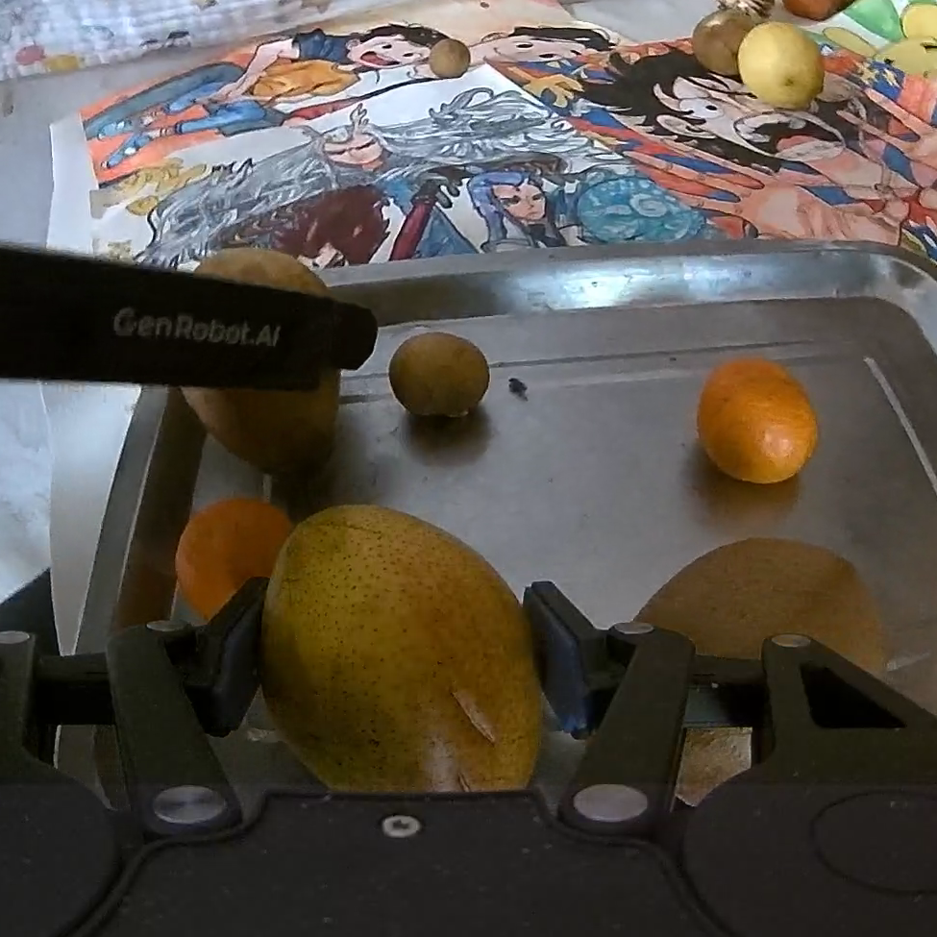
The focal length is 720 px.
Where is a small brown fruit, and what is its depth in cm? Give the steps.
Pixel: (438, 375)
Opposite edges: (389, 374), (488, 374)
Size in the image = 488 - 389 = 99 px
Physical size ≈ 3.0 cm
Depth = focal length · physical size / size in the image = 720 · 3.0 / 99 = 21.8 cm
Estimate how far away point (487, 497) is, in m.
0.203
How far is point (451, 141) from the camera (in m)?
0.350
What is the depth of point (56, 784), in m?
0.054
